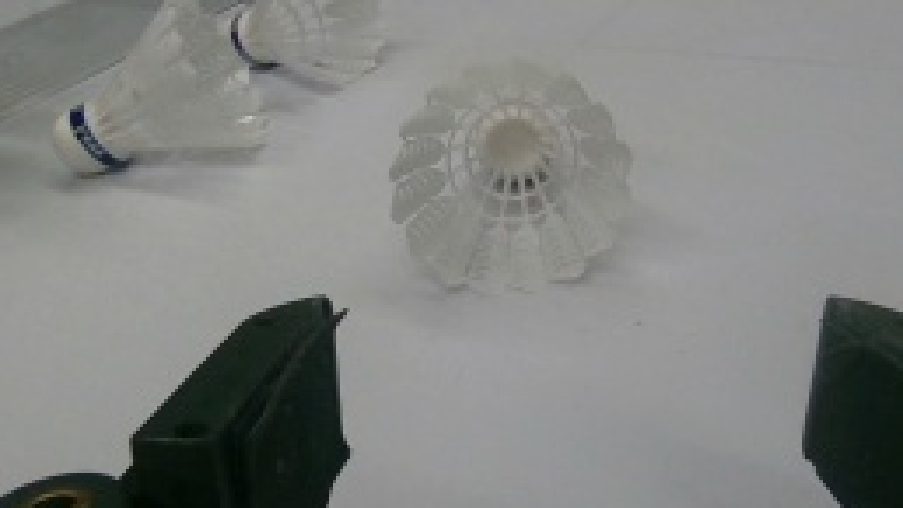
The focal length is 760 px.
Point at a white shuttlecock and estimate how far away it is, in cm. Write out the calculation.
Location: (512, 201)
Edges: (390, 176), (624, 176)
Span in pixels = 624 - 390 = 234 px
Physical span ≈ 6.4 cm
Distance = focal length * physical span / span in pixels = 760 * 6.4 / 234 = 20.8 cm
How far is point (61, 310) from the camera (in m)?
0.236
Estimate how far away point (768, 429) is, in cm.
16.7
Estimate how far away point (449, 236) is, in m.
0.213
